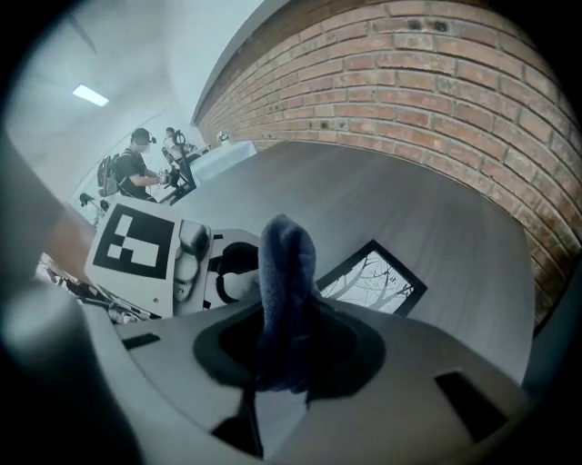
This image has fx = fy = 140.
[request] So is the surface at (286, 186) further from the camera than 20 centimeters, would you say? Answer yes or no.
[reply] Yes
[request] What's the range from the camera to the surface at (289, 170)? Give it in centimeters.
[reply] ~46.8 centimeters
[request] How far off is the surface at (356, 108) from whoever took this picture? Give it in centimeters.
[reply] ~37.8 centimeters
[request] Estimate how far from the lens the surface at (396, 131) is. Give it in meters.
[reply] ~0.328 meters
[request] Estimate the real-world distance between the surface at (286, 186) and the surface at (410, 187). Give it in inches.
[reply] ~13.5 inches
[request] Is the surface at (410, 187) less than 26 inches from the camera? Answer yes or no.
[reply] Yes
